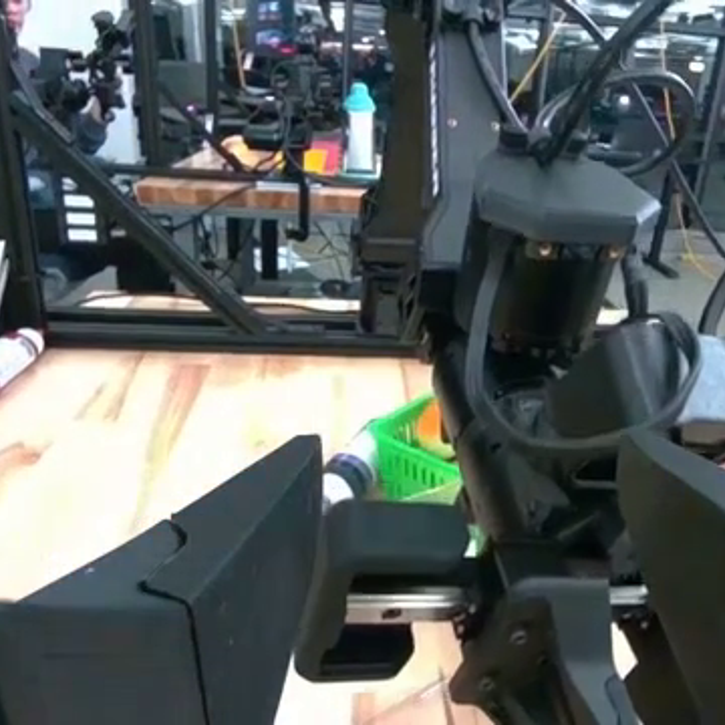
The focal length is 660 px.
Straight-line range from the fingertips to the basket at (419, 480): thirty-three centimetres.
